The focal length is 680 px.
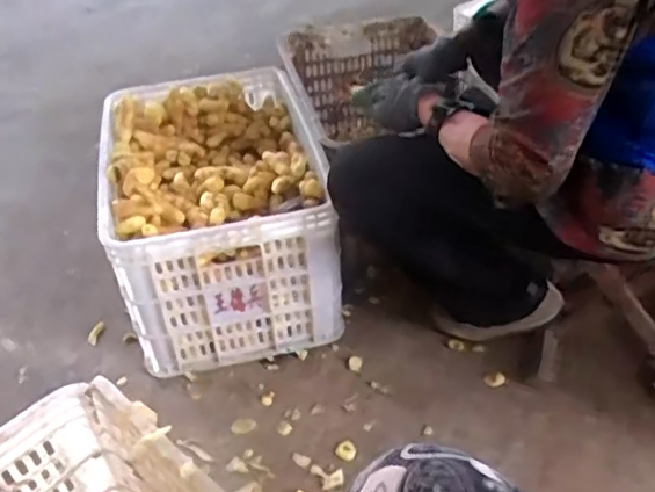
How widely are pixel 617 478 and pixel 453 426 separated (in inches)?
9.06

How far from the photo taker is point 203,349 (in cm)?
110.9

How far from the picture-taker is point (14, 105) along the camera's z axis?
181.0 centimetres

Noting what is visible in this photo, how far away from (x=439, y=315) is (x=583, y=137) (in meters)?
0.46

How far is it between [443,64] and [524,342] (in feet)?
1.49

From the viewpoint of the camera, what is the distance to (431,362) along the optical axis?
3.629ft

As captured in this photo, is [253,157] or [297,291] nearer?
[297,291]

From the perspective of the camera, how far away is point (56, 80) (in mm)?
1791

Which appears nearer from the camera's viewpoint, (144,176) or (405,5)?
(144,176)

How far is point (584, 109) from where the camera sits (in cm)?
76.2

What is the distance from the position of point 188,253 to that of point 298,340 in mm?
269

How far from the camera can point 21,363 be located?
1171mm

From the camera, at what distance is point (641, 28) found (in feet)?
2.35

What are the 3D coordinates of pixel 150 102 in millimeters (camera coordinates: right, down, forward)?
(-314, -254, 1207)

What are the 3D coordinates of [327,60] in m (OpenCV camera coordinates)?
(0.000, -0.359, 1.322)

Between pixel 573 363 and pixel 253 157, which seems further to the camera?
pixel 253 157

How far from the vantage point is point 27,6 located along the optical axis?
217.9 cm

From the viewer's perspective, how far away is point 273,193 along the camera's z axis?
1.10 meters

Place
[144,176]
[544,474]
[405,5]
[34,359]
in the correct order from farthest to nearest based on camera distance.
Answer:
[405,5]
[34,359]
[144,176]
[544,474]

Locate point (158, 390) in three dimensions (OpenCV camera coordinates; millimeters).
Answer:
(-276, 235, 1110)

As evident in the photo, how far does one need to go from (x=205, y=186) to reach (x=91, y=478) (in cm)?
46.7

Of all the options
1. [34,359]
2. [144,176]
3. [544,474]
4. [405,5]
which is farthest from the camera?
[405,5]

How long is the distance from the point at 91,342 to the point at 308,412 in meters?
0.41
